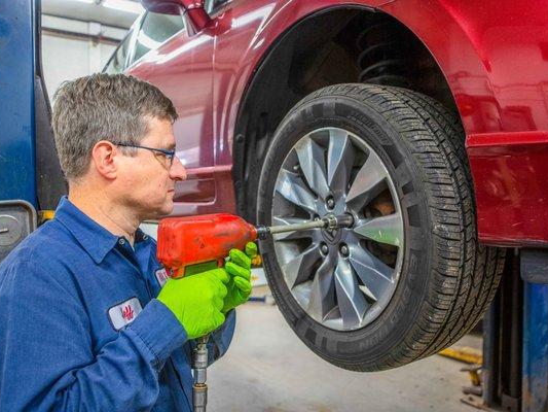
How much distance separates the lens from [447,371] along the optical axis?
322 centimetres

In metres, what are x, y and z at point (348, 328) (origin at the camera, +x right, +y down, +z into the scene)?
(0.20, 0.33, 1.34)

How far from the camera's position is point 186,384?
1152 millimetres

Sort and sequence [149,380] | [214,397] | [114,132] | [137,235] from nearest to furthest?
[149,380], [114,132], [137,235], [214,397]

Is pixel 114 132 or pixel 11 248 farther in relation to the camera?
pixel 11 248

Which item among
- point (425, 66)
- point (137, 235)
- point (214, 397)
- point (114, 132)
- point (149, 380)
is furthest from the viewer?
point (214, 397)

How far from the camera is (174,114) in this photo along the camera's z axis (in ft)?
3.92

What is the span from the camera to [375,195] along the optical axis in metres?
1.28

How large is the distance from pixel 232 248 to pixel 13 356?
52 centimetres

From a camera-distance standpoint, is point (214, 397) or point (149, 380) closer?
point (149, 380)

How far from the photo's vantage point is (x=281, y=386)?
298 cm

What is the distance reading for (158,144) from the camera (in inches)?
43.6

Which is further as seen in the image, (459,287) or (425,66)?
(425,66)

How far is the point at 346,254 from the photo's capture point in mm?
1361

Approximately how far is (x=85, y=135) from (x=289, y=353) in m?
2.83

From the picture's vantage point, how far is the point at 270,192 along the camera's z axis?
1565 millimetres

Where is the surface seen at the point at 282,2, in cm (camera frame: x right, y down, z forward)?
(2, -61, 149)

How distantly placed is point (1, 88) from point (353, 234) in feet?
3.39

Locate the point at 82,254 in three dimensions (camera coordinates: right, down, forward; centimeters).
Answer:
(-38, 10, 98)

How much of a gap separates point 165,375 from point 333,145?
2.39 feet

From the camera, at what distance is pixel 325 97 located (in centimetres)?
138

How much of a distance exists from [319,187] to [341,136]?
17 cm

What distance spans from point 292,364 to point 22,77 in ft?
8.50
